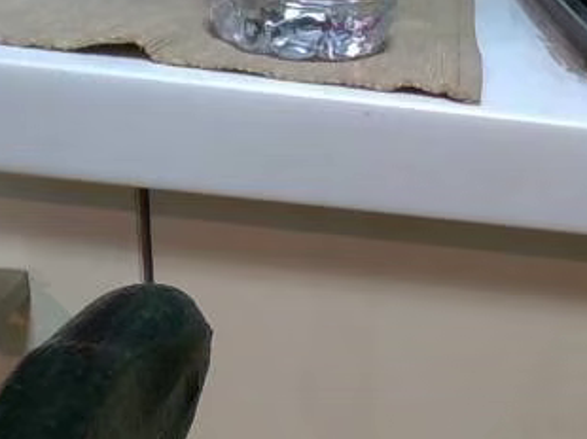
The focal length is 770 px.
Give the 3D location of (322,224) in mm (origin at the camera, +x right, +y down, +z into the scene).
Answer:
(10, 2, 249)

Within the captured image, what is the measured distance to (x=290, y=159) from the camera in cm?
22.6

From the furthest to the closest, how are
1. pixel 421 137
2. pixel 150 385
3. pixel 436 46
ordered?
1. pixel 436 46
2. pixel 421 137
3. pixel 150 385

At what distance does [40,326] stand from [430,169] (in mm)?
155

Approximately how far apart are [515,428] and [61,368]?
241mm

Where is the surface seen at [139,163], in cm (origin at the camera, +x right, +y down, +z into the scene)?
(-4.5, -1.6, 23.3)

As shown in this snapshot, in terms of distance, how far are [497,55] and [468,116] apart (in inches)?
2.41

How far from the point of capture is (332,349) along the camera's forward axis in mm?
274

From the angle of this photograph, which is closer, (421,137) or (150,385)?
(150,385)

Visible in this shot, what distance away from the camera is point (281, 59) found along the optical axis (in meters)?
0.241

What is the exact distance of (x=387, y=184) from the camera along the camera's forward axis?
0.737 feet

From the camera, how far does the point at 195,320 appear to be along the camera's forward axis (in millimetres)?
98

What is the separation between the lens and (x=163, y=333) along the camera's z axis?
0.286 ft

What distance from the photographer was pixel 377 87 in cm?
22.4

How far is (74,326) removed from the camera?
0.085 metres

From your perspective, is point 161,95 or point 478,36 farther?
point 478,36

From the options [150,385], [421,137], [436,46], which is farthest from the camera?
[436,46]

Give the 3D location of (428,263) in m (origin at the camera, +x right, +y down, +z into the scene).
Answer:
(0.045, 0.015, 0.250)

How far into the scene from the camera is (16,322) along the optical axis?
0.284 meters

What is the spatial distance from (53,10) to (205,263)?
0.099 metres

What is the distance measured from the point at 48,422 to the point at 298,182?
16.6 cm

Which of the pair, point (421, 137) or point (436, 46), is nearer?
point (421, 137)

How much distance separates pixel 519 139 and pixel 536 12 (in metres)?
0.138
